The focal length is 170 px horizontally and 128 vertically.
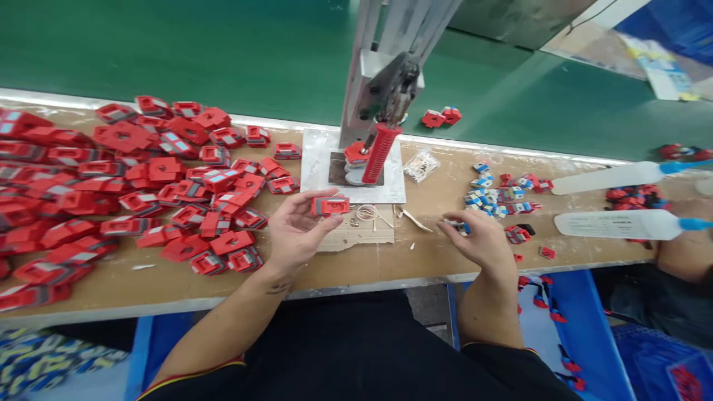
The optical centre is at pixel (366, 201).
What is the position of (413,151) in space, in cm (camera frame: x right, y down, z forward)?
(10.6, -15.1, 39.7)

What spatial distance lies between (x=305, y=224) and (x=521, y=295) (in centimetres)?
85.4

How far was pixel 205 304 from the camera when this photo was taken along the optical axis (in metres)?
0.26

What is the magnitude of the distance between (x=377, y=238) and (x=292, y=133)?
1.036 ft

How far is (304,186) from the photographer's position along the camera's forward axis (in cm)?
30.9

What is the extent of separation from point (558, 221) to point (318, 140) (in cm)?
63.7

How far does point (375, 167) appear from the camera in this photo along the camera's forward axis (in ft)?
0.62

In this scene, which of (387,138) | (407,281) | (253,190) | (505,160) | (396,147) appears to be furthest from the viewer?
(505,160)

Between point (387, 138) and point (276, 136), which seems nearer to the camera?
point (387, 138)

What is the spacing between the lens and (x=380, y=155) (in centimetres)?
17.7

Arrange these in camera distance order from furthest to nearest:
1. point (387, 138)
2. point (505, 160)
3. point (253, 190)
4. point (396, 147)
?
point (505, 160) > point (396, 147) > point (253, 190) > point (387, 138)

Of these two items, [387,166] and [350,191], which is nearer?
[350,191]

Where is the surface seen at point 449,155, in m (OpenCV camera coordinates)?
(0.201, -0.146, 0.419)

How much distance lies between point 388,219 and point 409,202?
7.2cm

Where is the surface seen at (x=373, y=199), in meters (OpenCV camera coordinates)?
(0.014, -0.005, 0.331)

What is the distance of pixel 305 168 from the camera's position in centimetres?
31.8

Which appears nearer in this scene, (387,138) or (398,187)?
(387,138)

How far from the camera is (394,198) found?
0.34 metres

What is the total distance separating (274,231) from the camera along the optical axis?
0.673 feet

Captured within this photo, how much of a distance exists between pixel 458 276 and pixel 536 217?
0.987 feet

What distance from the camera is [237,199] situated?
0.25 metres

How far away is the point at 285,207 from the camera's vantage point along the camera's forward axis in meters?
0.21

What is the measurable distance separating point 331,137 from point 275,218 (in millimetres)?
241
